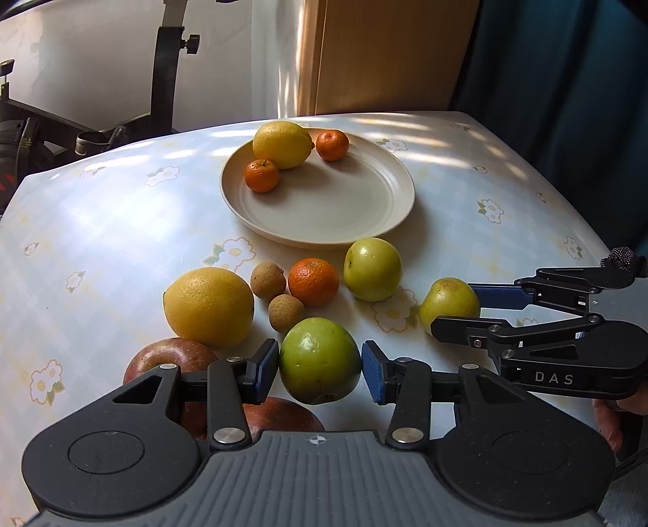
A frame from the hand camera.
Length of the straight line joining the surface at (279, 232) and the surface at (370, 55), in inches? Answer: My estimate is 14.7 in.
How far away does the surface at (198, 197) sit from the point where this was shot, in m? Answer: It's about 0.295 m away.
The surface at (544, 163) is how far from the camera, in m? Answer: It's 0.451 m away.
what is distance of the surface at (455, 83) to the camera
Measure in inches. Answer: Roughly 19.3 in.
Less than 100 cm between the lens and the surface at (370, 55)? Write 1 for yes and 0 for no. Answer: 1
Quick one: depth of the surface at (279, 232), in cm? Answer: That's 26.8 cm.
